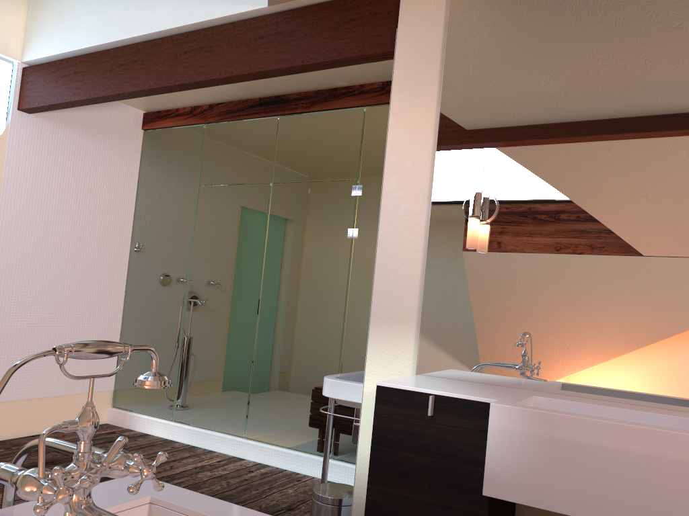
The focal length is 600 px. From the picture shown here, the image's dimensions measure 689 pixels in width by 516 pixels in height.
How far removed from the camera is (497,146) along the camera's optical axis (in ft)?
7.43

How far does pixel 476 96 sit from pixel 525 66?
21 cm

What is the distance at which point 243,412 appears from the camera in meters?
4.09

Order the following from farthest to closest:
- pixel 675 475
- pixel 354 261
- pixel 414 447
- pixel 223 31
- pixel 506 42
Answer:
1. pixel 354 261
2. pixel 223 31
3. pixel 506 42
4. pixel 414 447
5. pixel 675 475

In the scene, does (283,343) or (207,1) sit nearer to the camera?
(207,1)

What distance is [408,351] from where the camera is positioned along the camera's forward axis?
93.8 inches

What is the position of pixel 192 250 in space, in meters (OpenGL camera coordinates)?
(-1.13, 0.23, -4.44)

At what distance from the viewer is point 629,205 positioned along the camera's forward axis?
2010mm

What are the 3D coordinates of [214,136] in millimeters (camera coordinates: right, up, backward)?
(-972, 1090, -4451)

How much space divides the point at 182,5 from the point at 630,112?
7.92 feet

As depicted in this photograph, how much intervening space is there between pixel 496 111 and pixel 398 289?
0.79 metres

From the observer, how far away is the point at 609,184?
2.05 m

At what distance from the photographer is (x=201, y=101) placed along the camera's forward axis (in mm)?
4489

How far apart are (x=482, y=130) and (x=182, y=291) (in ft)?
9.34

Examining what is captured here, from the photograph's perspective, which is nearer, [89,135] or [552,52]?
[552,52]

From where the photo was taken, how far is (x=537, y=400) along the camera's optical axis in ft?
6.49

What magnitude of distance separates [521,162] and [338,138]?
1.90 m

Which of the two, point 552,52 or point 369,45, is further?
point 369,45

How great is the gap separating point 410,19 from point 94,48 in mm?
2134

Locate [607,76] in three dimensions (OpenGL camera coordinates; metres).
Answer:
(0.93, 0.72, -2.10)

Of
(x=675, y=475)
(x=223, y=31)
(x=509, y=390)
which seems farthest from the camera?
(x=223, y=31)

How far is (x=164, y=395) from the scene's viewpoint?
176 inches

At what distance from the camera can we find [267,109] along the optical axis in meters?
4.20
